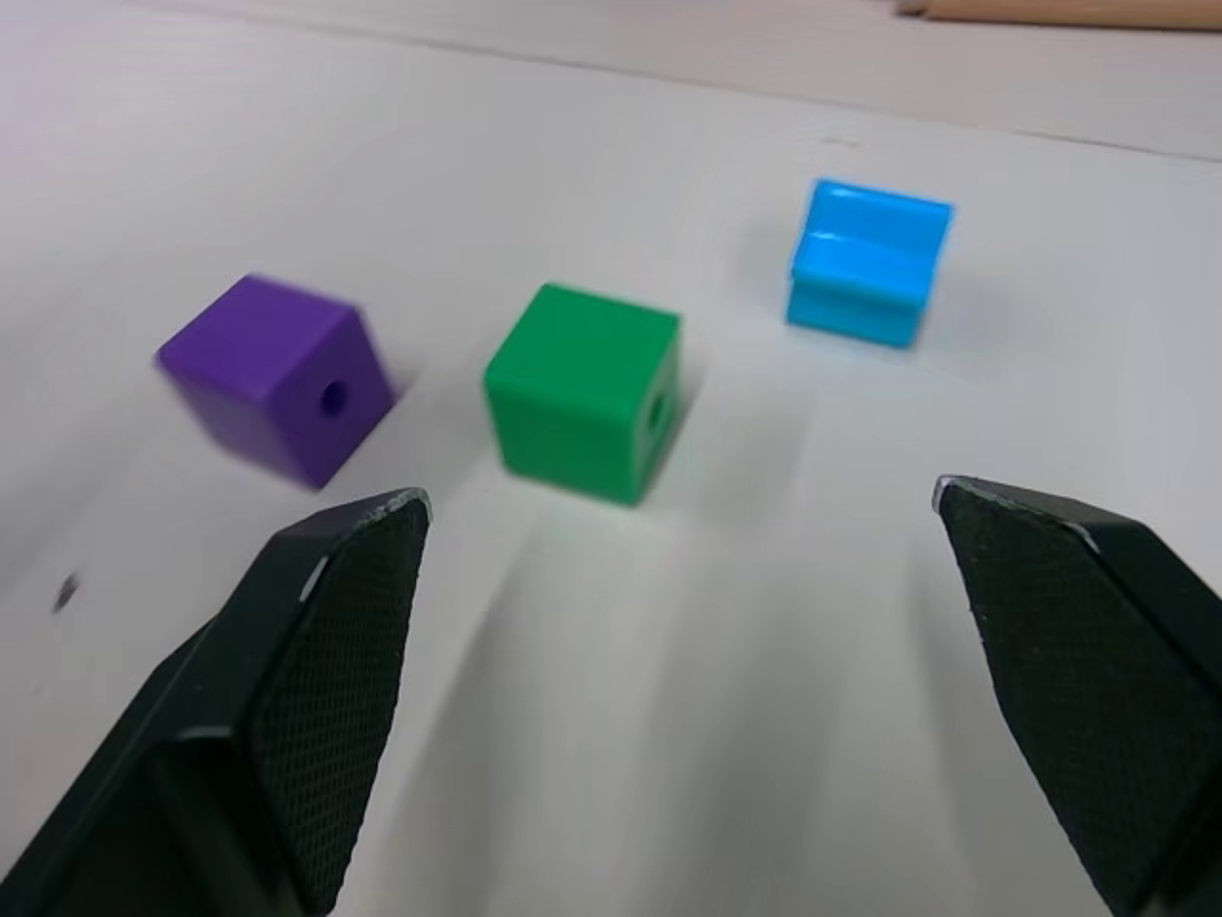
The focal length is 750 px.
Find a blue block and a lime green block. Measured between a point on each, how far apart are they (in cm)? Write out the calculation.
Blue block: at (871, 243), depth ≈ 15.7 cm
Lime green block: at (583, 377), depth ≈ 12.8 cm
Difference in the image plane ≈ 6.7 cm
Depth difference = 15.7 - 12.8 = 2.9 cm
Distance = √(difference in the image plane² + depth difference²) = √(6.7² + 2.9²) = 7.3 cm
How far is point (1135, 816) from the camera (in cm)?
6.5
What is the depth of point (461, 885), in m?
0.105
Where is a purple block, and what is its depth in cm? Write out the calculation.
Position in the image: (277, 371)
Edge pixels: (219, 297), (351, 451)
Size in the image = √((351 - 219)² + (451 - 297)²) = 203 px
Physical size ≈ 3.8 cm
Distance from the camera = focal length × physical size / size in the image = 750 × 3.8 / 203 = 14.0 cm
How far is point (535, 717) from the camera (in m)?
0.120
